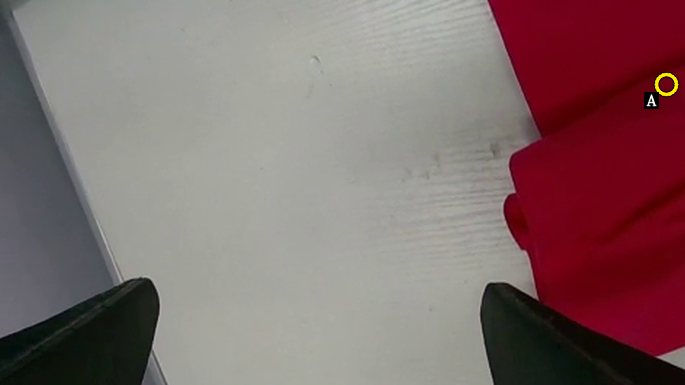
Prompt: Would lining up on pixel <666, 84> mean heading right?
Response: Yep

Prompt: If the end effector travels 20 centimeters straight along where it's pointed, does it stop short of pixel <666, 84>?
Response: Nope

